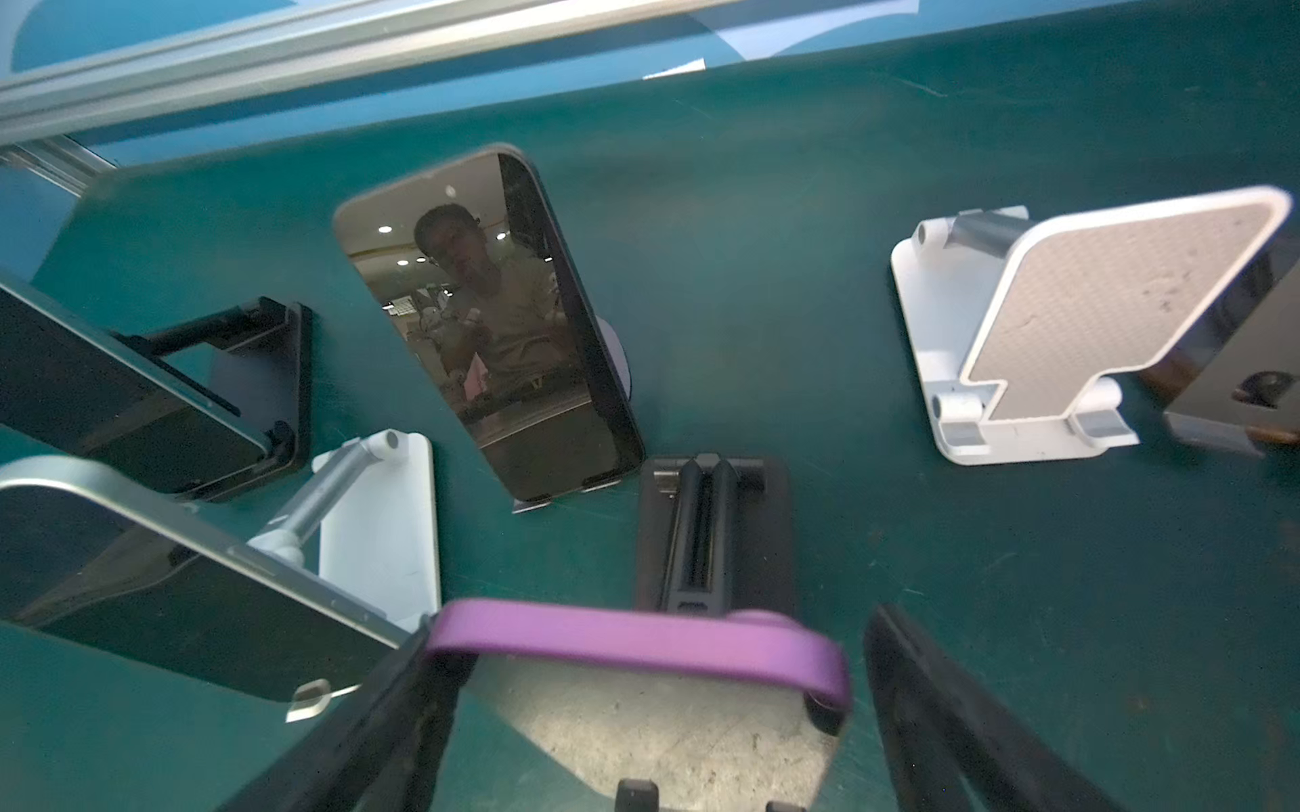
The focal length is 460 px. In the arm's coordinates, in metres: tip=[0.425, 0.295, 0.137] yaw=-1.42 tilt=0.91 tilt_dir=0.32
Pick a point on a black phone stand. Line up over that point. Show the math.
Black phone stand: at (715, 535)
Going straight down, the gripper lands at: (648, 633)
Offset right in the image ≈ 0.010 m
Offset up in the image ≈ 0.025 m
Image right, in the arm's axes = (cos(yaw), sin(yaw)) = (cos(-1.42), sin(-1.42)) = (0.150, -0.989)
Image up, in the arm's axes = (-sin(yaw), cos(yaw)) = (0.989, 0.150)
Move = offset right × image right + offset up × image up = 0.010 × (0.150, -0.989) + 0.025 × (0.989, 0.150) = (0.026, -0.006) m
Goal = tip + move = (0.425, 0.295) + (0.026, -0.006) = (0.451, 0.289) m
Length of the move = √(0.026² + (-0.006)²) = 0.027 m
Lined up before the move (within 0.02 m)? 0.027 ≥ 0.02, so no
